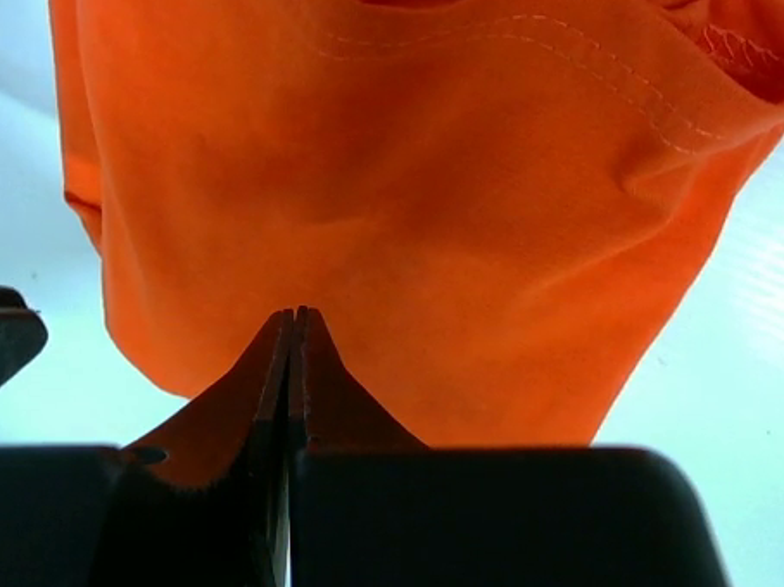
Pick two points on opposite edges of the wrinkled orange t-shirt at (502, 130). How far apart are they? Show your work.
Real span ≈ 20.0 cm
Opposite edges: (63, 130), (783, 130)
Apparent span = 783 - 63 = 720 px
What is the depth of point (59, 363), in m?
0.308
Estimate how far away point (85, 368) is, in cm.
30.2
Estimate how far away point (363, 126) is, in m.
0.156
